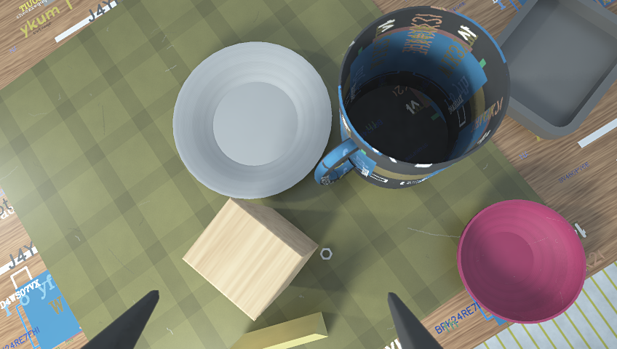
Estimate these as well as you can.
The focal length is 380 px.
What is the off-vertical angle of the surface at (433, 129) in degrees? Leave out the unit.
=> 90
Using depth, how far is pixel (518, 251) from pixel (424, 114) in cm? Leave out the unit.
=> 14
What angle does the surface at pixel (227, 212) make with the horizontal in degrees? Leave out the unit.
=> 0
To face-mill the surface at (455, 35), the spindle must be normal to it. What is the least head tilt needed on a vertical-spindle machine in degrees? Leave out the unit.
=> 90
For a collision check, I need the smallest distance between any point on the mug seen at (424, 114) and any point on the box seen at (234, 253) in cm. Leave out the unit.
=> 4
